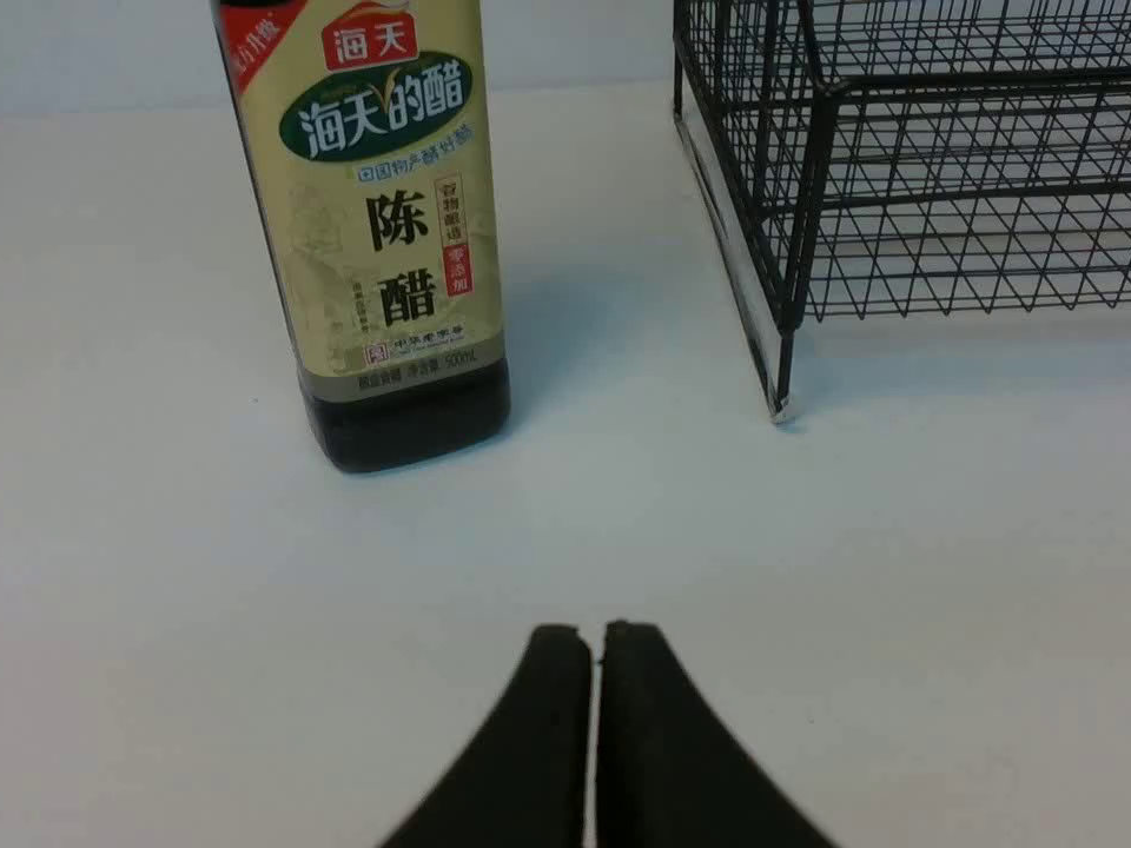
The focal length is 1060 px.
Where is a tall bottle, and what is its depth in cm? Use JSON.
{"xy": [357, 80], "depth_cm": 27.9}
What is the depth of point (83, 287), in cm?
45.2
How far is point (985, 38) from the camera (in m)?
0.571
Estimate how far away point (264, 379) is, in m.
0.406
